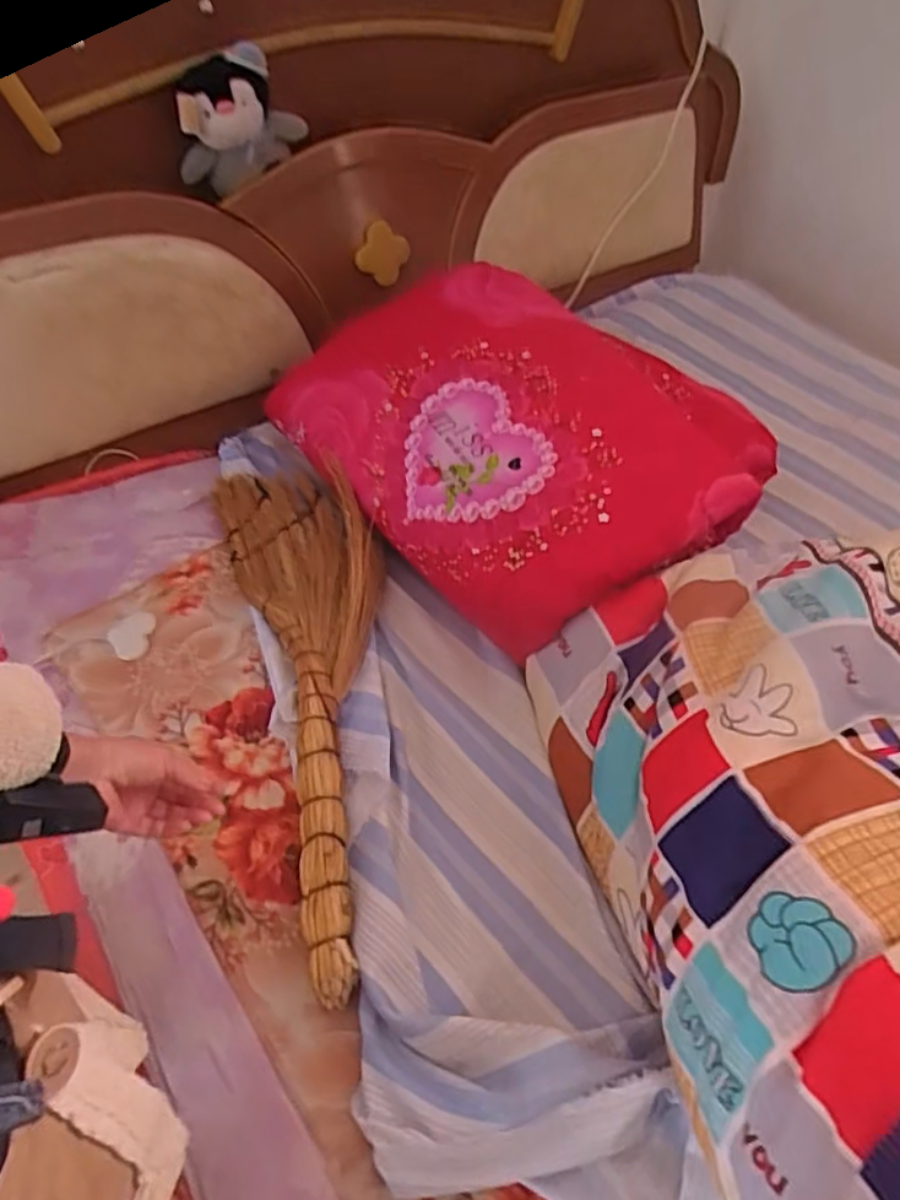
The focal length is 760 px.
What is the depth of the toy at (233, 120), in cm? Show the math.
Edge pixels: (183, 183), (296, 114)
Actual span ~ 18.5 cm
Apparent span = sqrt((296 - 183)**2 + (183 - 114)**2) = 132 px
Distance = focal length * actual span / apparent span = 760 * 18.5 / 132 = 106.5 cm
